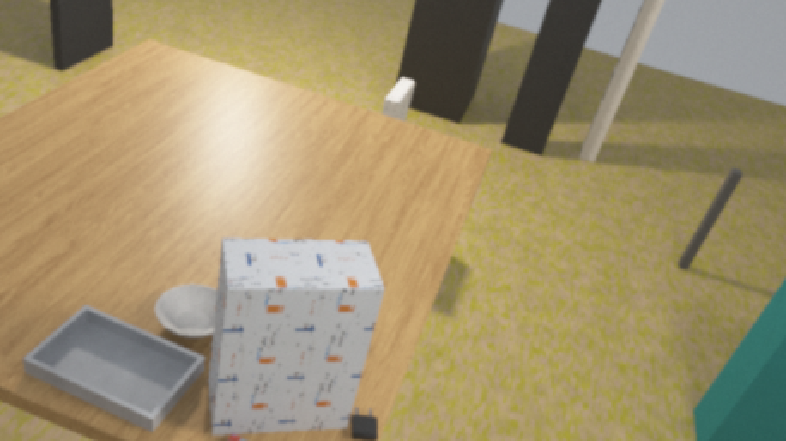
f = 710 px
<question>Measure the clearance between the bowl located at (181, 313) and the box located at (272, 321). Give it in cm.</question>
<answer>Around 6 cm</answer>
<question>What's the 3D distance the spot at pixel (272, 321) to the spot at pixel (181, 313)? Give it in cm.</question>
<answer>Around 31 cm</answer>
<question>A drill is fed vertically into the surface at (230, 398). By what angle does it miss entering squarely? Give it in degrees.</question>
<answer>Around 90 deg</answer>
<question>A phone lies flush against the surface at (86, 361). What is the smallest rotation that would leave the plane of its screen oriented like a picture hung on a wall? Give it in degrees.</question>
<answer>Around 90 deg</answer>
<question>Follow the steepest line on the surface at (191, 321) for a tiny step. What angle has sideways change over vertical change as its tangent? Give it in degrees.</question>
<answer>Around 89 deg</answer>
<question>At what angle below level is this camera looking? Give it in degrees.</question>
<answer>Around 33 deg</answer>
